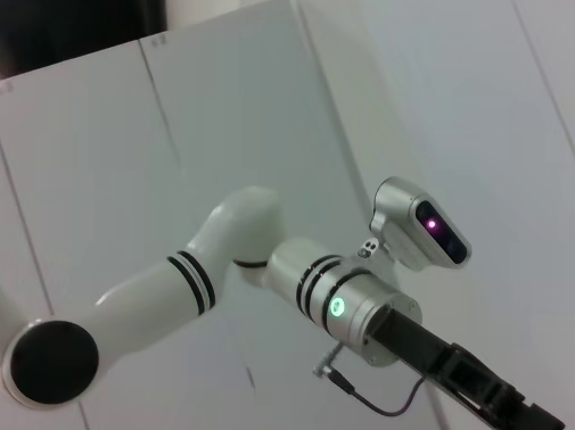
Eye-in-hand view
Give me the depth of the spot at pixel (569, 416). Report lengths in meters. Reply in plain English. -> Looking through the camera, the spot at pixel (569, 416) is about 1.0 meters away.
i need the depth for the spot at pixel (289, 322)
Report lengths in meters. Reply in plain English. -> The spot at pixel (289, 322) sits 1.7 meters from the camera.
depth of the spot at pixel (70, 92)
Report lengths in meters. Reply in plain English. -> Looking through the camera, the spot at pixel (70, 92) is about 1.7 meters away.
